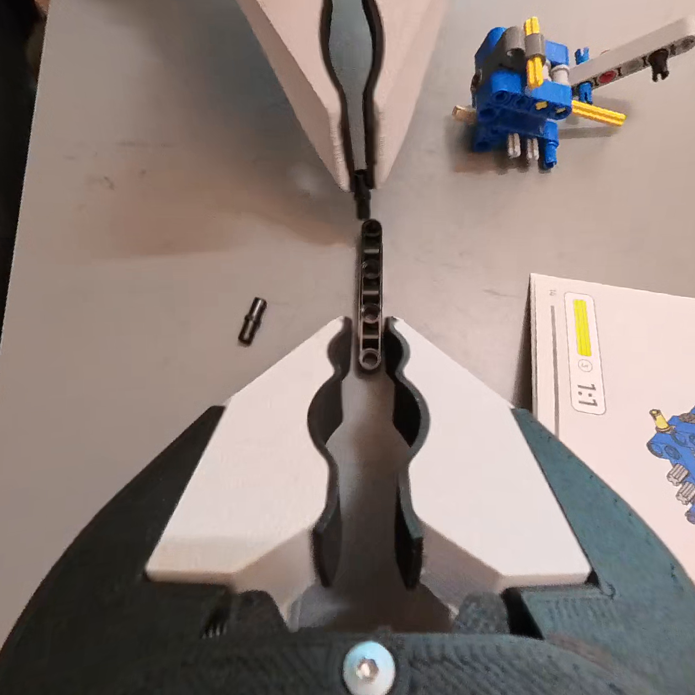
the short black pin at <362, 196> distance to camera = 0.15 meters
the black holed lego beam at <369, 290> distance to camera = 0.16 meters
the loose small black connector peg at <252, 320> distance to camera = 0.16 meters
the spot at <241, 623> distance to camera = 0.06 meters
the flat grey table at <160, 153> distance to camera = 0.18 meters
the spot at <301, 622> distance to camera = 0.13 meters
